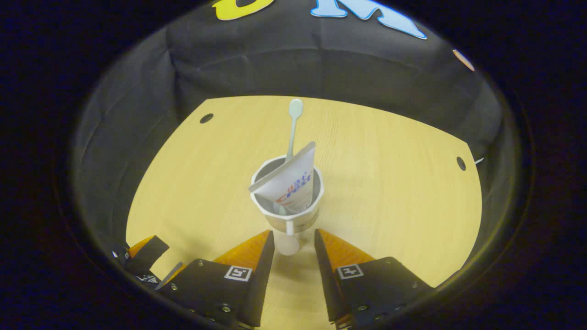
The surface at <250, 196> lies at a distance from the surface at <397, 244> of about 0.29 m.
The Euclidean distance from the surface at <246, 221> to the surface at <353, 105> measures 0.44 m.
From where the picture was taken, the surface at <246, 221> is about 0.23 m away.
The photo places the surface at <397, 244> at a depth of 0.18 m.
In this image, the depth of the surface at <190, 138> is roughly 0.34 m.
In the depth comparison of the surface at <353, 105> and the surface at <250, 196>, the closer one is the surface at <250, 196>.
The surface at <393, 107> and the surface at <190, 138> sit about 0.67 m from each other.
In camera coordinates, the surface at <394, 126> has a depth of 0.32 m.
